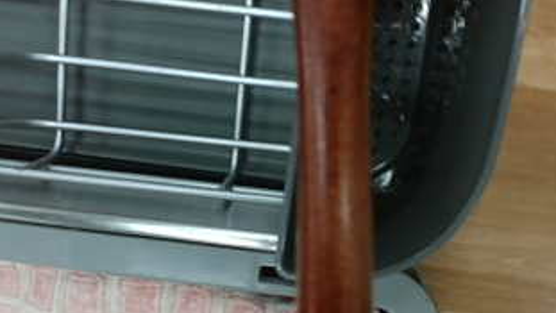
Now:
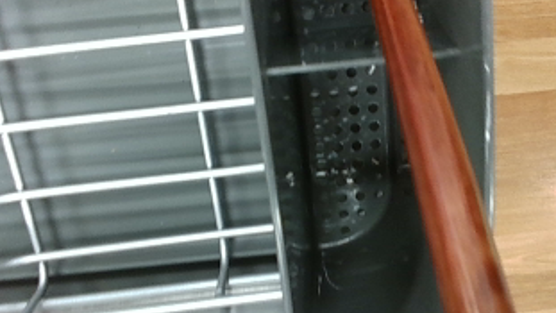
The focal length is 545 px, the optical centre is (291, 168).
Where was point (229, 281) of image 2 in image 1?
[233, 187]
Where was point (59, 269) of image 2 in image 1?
[74, 149]
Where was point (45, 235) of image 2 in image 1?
[70, 113]
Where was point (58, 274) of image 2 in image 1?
[71, 152]
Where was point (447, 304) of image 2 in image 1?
moved
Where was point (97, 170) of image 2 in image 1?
[135, 60]
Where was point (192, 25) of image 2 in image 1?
out of view
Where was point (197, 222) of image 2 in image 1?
[215, 133]
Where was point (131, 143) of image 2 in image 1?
[173, 41]
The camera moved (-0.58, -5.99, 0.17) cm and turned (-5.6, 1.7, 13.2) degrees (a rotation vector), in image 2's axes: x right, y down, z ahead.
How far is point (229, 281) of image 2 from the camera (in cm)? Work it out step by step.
Match in image 1: (233, 187)
Lens distortion: small
Without the rotation = (233, 187) rotated by (5.6, -1.7, -13.2) degrees = (216, 149)
Shift in y = 149 - 281 = -132 px
Pixels from centre = 149 - 168 = -19 px
Depth = (focal length * move down - pixels from centre * move ahead) / shift = (545 * (-5.99) - (-19) * 0.17) / (-132) = (-3264.55 - (-3.23)) / (-132) = -3261.32 / (-132) = 24.7 cm
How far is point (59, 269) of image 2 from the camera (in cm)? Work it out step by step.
Match in image 1: (74, 149)
Lens distortion: small
Without the rotation = (74, 149) rotated by (5.6, -1.7, -13.2) degrees = (50, 148)
Shift in y = 148 - 269 = -121 px
Pixels from centre = 148 - 168 = -20 px
Depth = (focal length * move down - pixels from centre * move ahead) / shift = (545 * (-5.99) - (-20) * 0.17) / (-121) = (-3264.55 - (-3.4)) / (-121) = -3261.15 / (-121) = 27.0 cm
